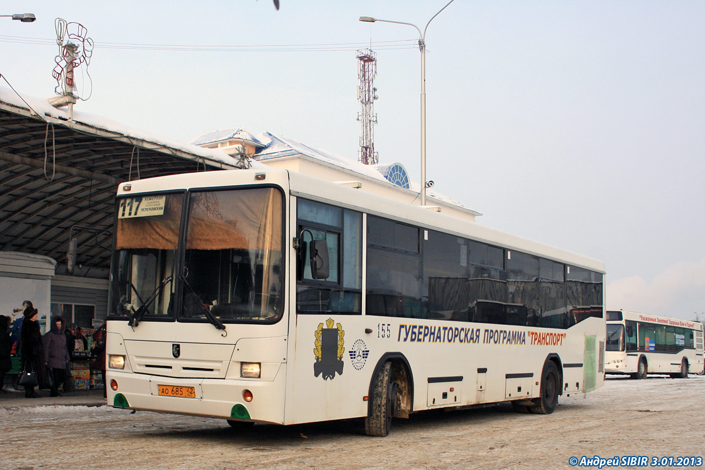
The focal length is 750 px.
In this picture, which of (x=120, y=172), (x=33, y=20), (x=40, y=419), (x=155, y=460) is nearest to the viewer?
(x=155, y=460)

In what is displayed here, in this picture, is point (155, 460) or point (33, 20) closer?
point (155, 460)

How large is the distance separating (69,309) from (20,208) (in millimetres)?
4837

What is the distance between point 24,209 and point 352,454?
43.1 ft

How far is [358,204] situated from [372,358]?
6.30 feet

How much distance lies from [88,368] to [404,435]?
10118 millimetres

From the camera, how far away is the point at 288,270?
25.7 feet

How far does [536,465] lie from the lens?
7434 mm

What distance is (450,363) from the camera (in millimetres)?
10945

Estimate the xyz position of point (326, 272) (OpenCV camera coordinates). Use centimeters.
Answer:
(-29, 42, 838)

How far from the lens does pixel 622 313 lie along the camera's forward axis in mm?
31891

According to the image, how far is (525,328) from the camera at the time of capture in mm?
13367

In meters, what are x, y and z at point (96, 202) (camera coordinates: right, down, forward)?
(-6.57, -0.82, 19.14)

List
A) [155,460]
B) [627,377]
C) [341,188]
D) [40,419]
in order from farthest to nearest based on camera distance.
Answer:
[627,377], [40,419], [341,188], [155,460]

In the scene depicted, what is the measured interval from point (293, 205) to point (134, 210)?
6.63 ft

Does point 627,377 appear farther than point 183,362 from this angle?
Yes

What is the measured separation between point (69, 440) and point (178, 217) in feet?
9.29

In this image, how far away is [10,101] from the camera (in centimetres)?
1141

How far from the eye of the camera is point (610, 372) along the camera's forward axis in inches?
1237

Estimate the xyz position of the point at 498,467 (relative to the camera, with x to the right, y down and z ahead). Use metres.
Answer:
(1.42, 2.25, 7.23)

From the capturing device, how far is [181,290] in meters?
8.08

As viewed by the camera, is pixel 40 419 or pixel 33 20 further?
pixel 33 20

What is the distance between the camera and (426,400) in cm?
1031
